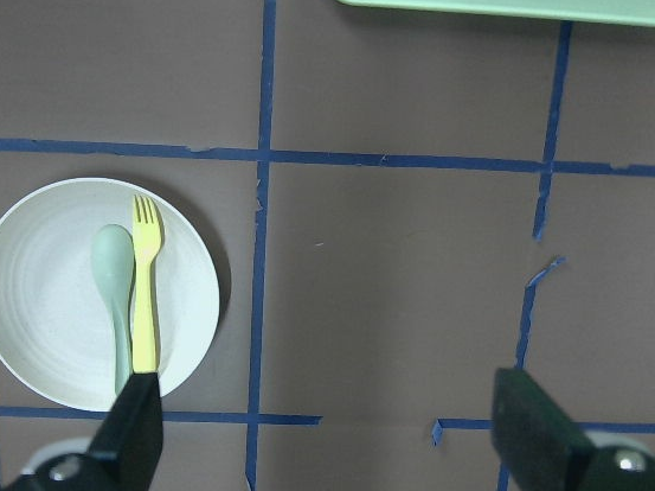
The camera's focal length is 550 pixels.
Suppose a sheet of paper hides the photo's left half. Would most of the plate at (45, 319) be hidden? yes
In a 180-degree rotated copy of this photo, is the gripper to the left of the pale green spoon at (111, 244)? yes
With a left-right mirroring error, which side of the gripper would the pale green spoon at (111, 244) show up on in the camera image, left or right? right
